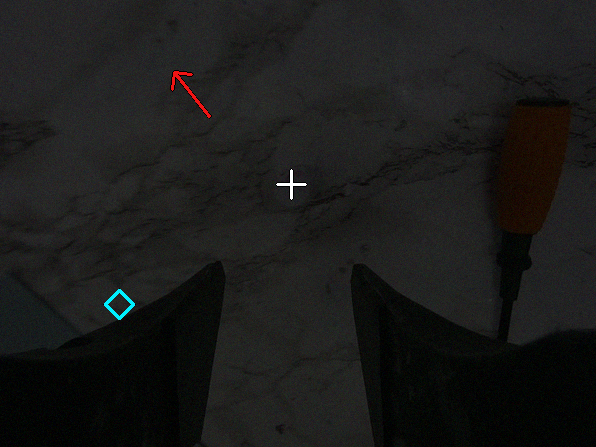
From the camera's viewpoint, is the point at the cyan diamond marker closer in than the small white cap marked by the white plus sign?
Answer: nope
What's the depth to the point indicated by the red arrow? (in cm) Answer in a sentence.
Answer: Looking through the camera, the point indicated by the red arrow is about 20.9cm away.
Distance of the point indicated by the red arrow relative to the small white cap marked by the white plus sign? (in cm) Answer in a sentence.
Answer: The Euclidean distance from the small white cap marked by the white plus sign to the point indicated by the red arrow measures 9.6cm.
